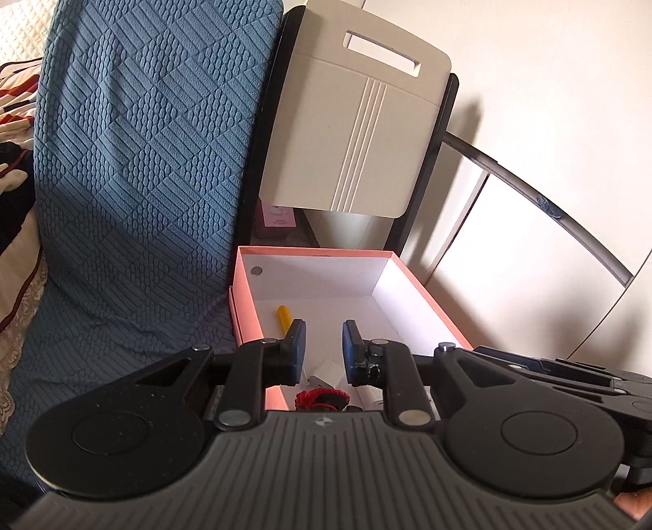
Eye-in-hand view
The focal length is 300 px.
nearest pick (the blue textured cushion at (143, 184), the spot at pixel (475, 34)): The blue textured cushion at (143, 184)
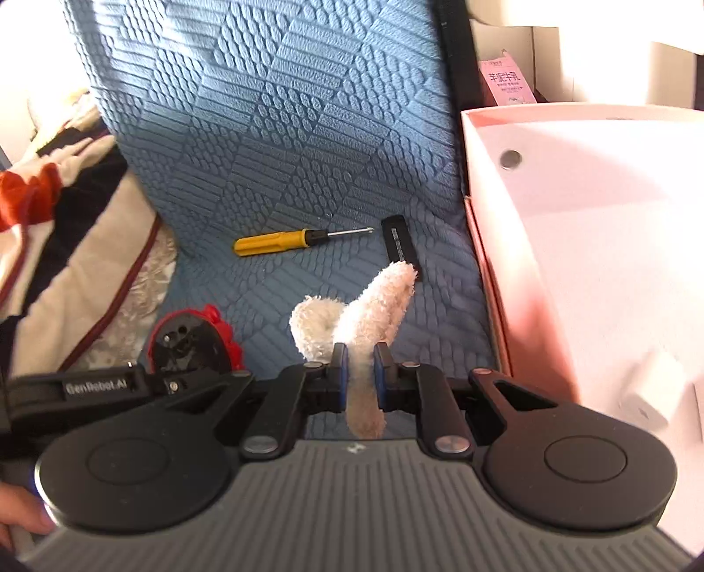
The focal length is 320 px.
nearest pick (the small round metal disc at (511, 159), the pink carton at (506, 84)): The small round metal disc
